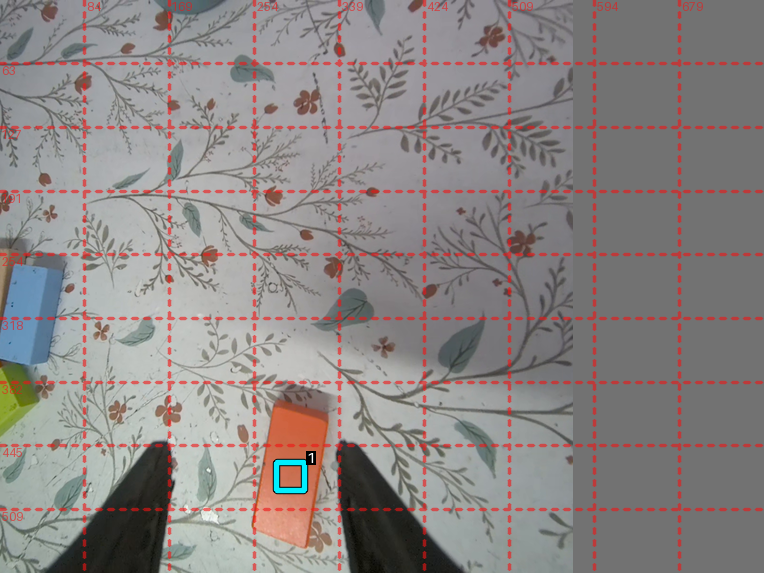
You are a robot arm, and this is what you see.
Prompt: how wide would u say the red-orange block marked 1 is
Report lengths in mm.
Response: 29 mm.

